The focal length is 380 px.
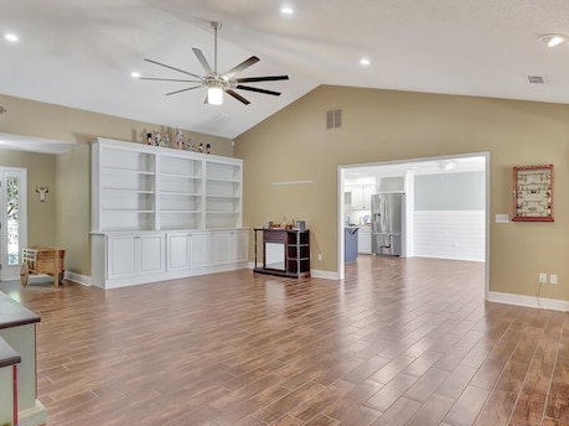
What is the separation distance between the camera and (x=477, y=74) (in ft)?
14.4

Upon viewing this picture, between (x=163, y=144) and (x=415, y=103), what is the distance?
4644 millimetres

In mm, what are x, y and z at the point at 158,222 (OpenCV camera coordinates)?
(-2404, 184, 7248)

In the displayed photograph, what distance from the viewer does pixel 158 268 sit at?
700cm

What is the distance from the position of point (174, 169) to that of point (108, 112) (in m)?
1.68

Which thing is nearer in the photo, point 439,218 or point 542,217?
point 542,217

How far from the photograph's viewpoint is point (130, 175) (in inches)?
287

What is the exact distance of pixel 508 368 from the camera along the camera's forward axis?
3.01 metres

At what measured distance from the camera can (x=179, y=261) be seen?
7.37m

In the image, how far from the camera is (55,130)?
20.2 feet

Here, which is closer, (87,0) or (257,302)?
(87,0)

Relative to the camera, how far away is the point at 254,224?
8619 millimetres

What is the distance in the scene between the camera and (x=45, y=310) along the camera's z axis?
4.81 metres

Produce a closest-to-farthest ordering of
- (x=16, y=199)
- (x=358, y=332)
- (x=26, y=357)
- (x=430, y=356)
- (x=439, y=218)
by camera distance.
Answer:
(x=26, y=357) < (x=430, y=356) < (x=358, y=332) < (x=16, y=199) < (x=439, y=218)

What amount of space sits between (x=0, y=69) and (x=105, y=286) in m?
3.40

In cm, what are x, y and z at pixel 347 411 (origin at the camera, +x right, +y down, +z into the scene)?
(39, 122, 231)

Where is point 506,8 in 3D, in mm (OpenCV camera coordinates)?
(1488, -1373, 2658)

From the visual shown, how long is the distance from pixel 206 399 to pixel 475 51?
3.75 meters

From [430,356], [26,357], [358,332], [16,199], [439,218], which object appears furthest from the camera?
[439,218]

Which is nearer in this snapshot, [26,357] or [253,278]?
[26,357]

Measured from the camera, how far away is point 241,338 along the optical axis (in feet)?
12.1

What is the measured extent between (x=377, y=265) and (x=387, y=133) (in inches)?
148

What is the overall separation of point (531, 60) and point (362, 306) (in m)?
3.25
